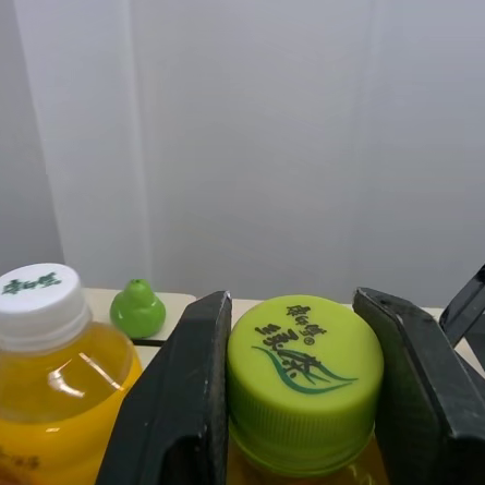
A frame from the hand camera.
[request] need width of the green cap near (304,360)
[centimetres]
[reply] 2.8 centimetres.
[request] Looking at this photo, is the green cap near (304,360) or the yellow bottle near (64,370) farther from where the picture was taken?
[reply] The yellow bottle.
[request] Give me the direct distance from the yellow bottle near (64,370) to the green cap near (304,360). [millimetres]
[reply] 100 millimetres.
